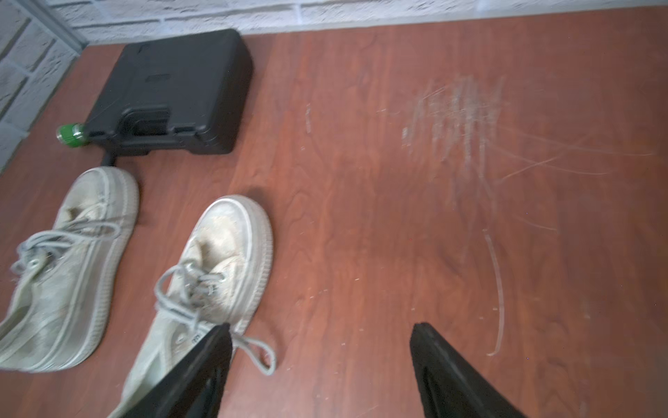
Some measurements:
Distance, please: fingertips to the black case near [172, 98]. About 14.3 in
Distance, please: fingertips to the foreground shoe near [52, 327]. About 13.9 in
